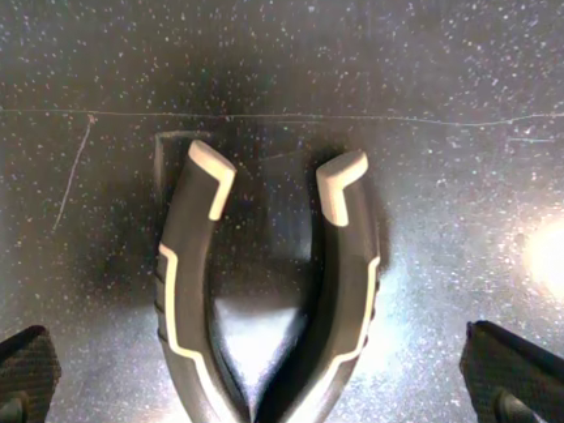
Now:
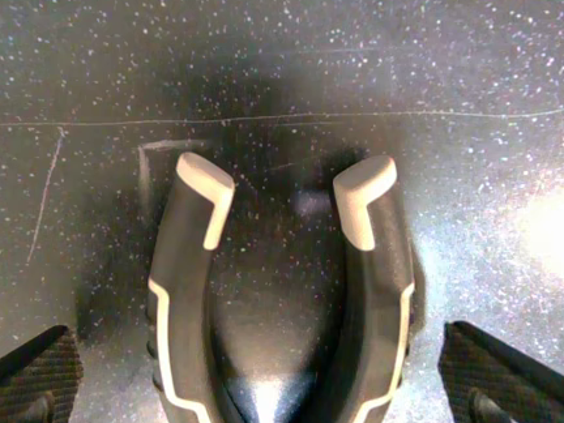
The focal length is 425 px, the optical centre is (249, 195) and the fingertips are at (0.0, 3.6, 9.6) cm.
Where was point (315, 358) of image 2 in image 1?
[296, 324]
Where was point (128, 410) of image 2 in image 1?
[132, 365]
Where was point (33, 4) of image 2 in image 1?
[75, 12]
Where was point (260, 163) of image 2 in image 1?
[256, 154]
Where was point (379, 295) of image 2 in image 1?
[350, 265]
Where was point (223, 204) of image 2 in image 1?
[227, 182]
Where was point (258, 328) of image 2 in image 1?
[248, 295]
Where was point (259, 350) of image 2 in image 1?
[247, 314]
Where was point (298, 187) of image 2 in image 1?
[287, 175]
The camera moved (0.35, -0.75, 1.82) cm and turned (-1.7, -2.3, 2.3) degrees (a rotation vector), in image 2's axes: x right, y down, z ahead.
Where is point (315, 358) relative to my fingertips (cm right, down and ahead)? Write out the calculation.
In image 1: (296, 324)
Lens distortion: small
Corrected for the turn = (296, 324) rotated by (1.7, 2.3, -2.3) degrees = (318, 309)
Shift in y = 309 - 358 = -49 px
Pixels from centre = 309 - 195 = 114 px
Depth = (focal length × move down - pixels from centre × move ahead) / shift = (425 × (-0.75) - 114 × 1.82) / (-49) = (-318.75 - 207.48) / (-49) = -526.23 / (-49) = 10.7 cm
Right of the camera = (x - centre x) × depth / focal length = (315 - 249) × 10.7 / 425 = 1.7 cm
Down from the camera = (y - centre y) × depth / focal length = (358 - 195) × 10.7 / 425 = 4.1 cm
From the fingertips = (right, down, depth) - fingertips = (1.7, 4.1, 10.7) - (0.0, 3.6, 9.6) = (1.7, 0.5, 1.1) cm
Is that point where the fingertips would close? maybe
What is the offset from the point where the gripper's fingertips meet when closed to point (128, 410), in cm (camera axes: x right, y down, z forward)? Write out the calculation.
In image 1: (132, 365)
Lens distortion: small
Corrected for the turn = (132, 365) rotated by (1.7, 2.3, -2.3) degrees = (158, 353)
Shift in y = 353 - 410 = -57 px
Pixels from centre = 353 - 195 = 158 px
Depth = (focal length × move down - pixels from centre × move ahead) / shift = (425 × (-0.75) - 158 × 1.82) / (-57) = (-318.75 - 287.56) / (-57) = -606.31 / (-57) = 10.6 cm
Right of the camera = (x - centre x) × depth / focal length = (128 - 249) × 10.6 / 425 = -3.0 cm
Down from the camera = (y - centre y) × depth / focal length = (410 - 195) × 10.6 / 425 = 5.4 cm
From the fingertips = (right, down, depth) - fingertips = (-3.0, 5.4, 10.6) - (0.0, 3.6, 9.6) = (-3.0, 1.8, 1.0) cm
Is that point where the fingertips would close? no
